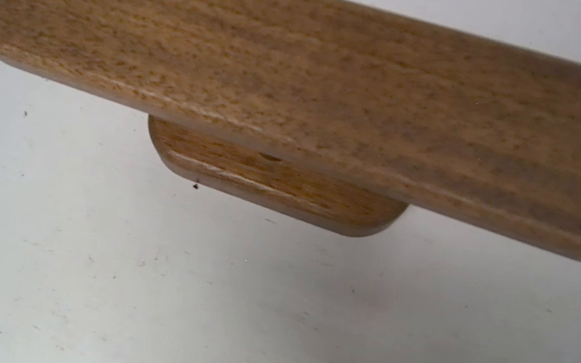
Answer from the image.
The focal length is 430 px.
Between the spot at (x=395, y=178) and the spot at (x=131, y=215), the one that comes first in depth is the spot at (x=395, y=178).
The z-distance from the camera to the spot at (x=467, y=289) is 205 mm.
The spot at (x=475, y=8) is at a depth of 257 mm.
The z-distance from the camera to the spot at (x=366, y=198) is 196 mm.
The range from the camera to the spot at (x=437, y=110) is 136 mm.
The distance from the camera to the spot at (x=520, y=354) comes out to 198 mm.
